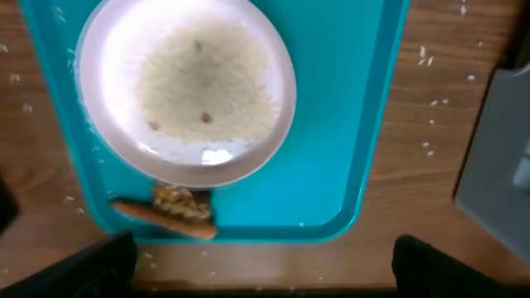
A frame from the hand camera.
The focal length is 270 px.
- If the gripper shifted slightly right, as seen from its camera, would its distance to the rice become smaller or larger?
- larger
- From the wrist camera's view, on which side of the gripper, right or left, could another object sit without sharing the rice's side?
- right
